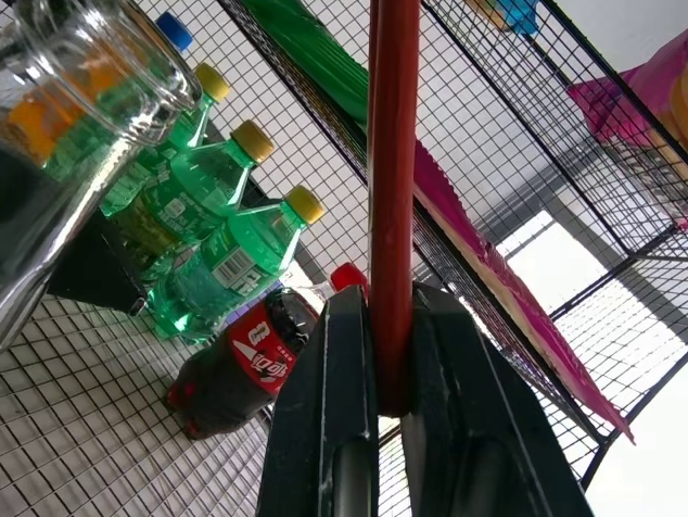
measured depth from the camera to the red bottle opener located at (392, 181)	2.9 inches
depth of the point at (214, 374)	10.5 inches
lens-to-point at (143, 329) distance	12.4 inches
